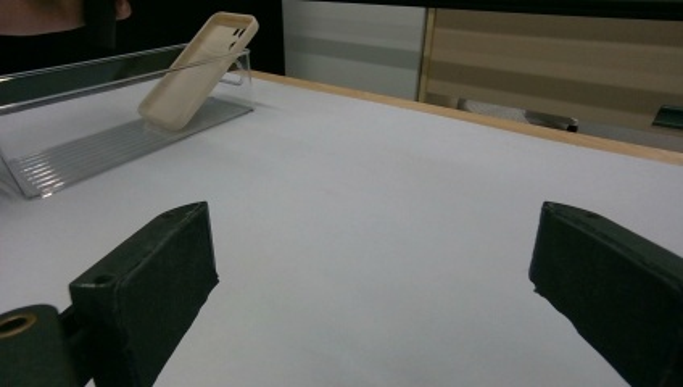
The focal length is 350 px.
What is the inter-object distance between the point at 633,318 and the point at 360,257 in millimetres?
164

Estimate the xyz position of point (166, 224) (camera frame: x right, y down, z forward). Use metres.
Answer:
(-0.038, 0.007, 0.076)

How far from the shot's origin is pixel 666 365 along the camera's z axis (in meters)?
0.063

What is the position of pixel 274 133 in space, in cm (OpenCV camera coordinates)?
(-7.3, -6.7, 39.0)

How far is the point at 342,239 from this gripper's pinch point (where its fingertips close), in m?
0.129

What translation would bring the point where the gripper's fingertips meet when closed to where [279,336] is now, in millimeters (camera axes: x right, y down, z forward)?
(-40, 66, 65)

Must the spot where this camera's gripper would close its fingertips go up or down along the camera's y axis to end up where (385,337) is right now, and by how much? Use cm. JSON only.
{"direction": "down", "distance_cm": 6.6}

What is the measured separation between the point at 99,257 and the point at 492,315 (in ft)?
0.788

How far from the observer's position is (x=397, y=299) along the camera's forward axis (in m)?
0.197

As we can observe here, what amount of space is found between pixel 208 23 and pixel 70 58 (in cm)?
81.4

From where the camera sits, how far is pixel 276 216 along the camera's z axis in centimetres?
25.9

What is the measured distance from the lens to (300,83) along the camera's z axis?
0.551 metres

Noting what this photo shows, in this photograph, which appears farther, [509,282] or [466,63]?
[466,63]

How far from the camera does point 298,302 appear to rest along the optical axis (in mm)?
195

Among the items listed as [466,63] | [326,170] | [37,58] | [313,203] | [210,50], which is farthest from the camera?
[466,63]

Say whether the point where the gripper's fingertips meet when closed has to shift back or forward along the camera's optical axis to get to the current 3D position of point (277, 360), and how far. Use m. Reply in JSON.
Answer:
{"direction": "forward", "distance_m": 0.054}

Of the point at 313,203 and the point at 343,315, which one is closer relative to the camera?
the point at 343,315

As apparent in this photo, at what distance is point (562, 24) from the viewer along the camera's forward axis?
3.748 feet

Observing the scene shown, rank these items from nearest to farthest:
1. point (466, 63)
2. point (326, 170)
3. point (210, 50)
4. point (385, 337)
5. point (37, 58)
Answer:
1. point (385, 337)
2. point (326, 170)
3. point (210, 50)
4. point (37, 58)
5. point (466, 63)

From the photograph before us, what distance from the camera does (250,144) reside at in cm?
36.3

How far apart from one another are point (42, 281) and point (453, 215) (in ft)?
0.884

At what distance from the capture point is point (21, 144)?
0.276m

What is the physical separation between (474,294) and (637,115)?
1.360m

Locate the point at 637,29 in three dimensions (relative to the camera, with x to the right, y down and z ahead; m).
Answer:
(0.893, -0.493, 1.050)

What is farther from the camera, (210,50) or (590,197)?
(210,50)

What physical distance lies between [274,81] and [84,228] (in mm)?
384

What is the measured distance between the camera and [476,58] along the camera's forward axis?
134.7 cm
